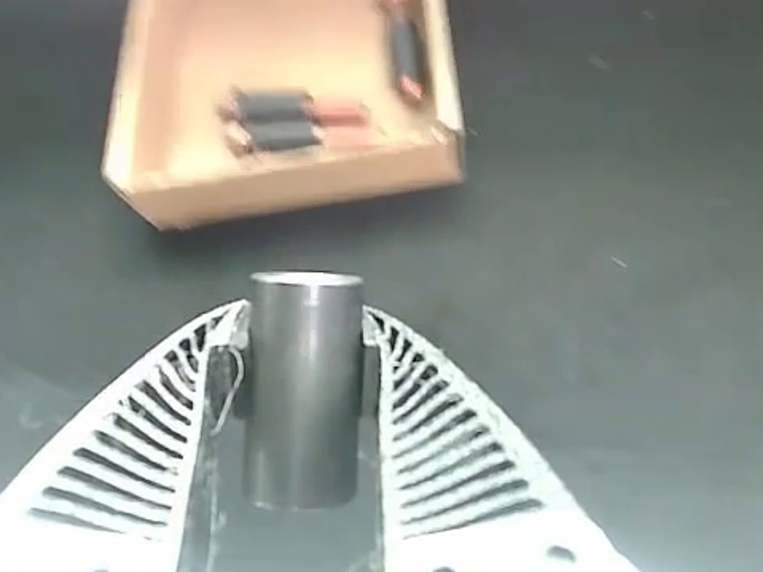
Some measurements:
How broad is the grey sleeve at (305, 397)? [centimeters] Roughly is fine. Use a full sentence.
The grey sleeve at (305, 397) is roughly 2 cm across.
how long is the thing, the grey sleeve at (305, 397)
[centimeters] Roughly is fine. Use a full sentence.
In the real world, the longest dimension of the grey sleeve at (305, 397) is about 4 cm.
Which is further into the scene, the box at (246, 16) or the grey sleeve at (305, 397)? Use a full sentence.
Between the grey sleeve at (305, 397) and the box at (246, 16), the one that lies farther from the camera is the box.
